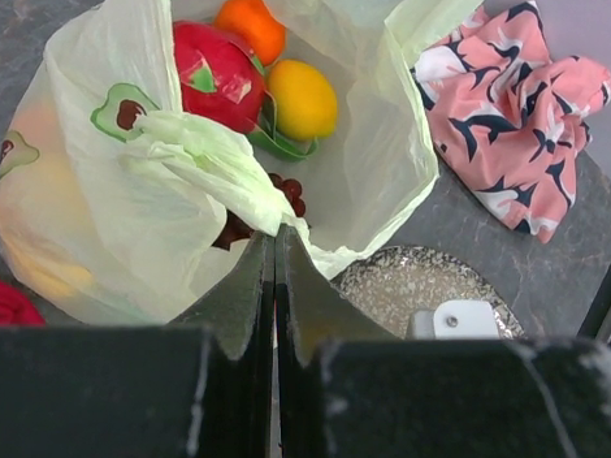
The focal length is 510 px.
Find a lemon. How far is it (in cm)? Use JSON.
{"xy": [298, 87], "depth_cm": 49.4}
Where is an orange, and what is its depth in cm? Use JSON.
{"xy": [243, 16], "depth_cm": 47.4}
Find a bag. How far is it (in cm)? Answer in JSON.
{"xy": [79, 241], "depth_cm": 33.6}
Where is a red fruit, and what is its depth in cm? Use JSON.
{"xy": [215, 61], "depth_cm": 42.0}
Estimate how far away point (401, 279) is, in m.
0.512
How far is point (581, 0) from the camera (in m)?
0.656
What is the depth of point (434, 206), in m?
0.577
